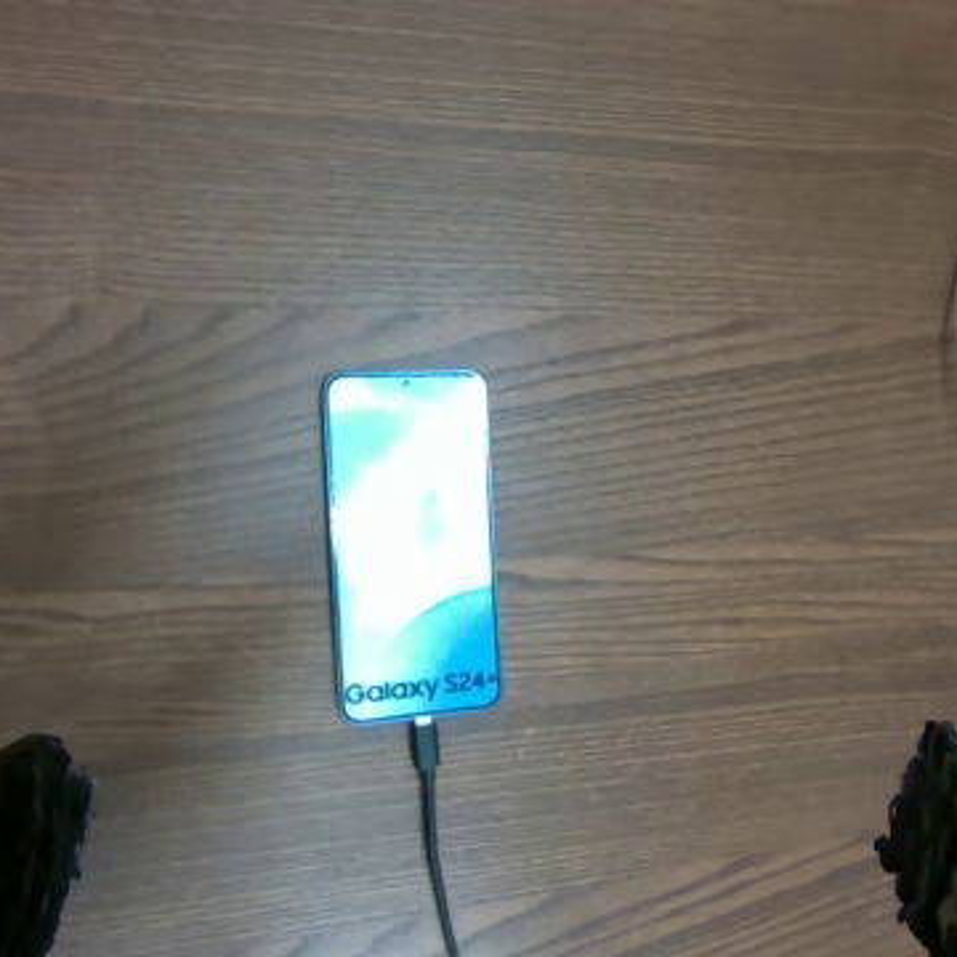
How far away does the phone @ (402, 416) sit from the point where this was shot? -> Close to 15.7 inches.
Edge to edge, how wide is the phone @ (402, 416)? -> Somewhere near 2.9 inches.
What does the phone @ (402, 416) measure lengthwise? -> Roughly 6.1 inches.
